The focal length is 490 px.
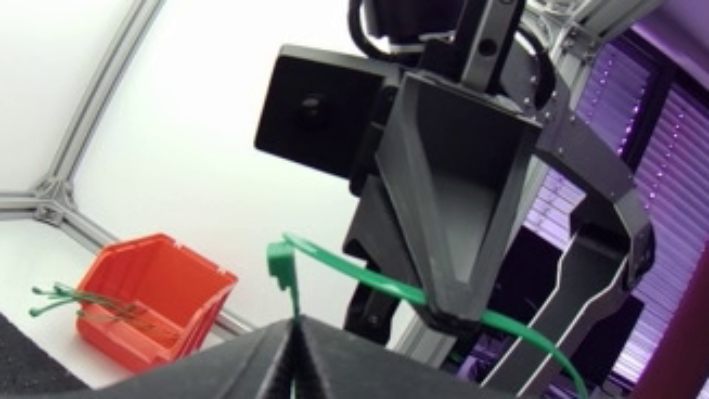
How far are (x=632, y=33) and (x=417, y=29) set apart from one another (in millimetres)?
2803

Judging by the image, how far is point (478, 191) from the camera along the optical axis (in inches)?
5.76

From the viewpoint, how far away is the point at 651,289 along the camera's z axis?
2442 millimetres

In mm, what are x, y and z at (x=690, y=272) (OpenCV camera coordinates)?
(2025, 425, 2423)

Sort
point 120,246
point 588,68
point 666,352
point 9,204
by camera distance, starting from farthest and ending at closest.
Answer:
point 666,352, point 588,68, point 9,204, point 120,246

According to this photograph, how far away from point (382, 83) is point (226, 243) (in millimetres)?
686

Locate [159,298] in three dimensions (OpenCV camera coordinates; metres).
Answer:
(-0.302, 0.156, 0.714)

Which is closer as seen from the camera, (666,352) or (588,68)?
(588,68)

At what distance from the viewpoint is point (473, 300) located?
4.22 inches

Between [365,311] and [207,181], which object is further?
[207,181]

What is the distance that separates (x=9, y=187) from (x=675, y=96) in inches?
122.79

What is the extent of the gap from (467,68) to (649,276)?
2.867 metres

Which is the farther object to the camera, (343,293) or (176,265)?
(343,293)

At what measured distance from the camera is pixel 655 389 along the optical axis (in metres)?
1.837

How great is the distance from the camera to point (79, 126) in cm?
80.6

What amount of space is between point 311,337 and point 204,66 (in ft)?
2.708

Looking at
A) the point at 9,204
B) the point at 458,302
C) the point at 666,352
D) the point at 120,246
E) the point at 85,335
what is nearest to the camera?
the point at 458,302

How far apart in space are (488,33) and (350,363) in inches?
4.94

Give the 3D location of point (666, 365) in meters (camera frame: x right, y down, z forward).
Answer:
(1.459, 0.747, 1.843)

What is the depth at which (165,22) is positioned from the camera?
0.830 m

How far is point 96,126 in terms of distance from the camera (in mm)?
834

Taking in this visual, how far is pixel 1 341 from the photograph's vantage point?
399 mm

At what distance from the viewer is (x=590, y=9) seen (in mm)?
678
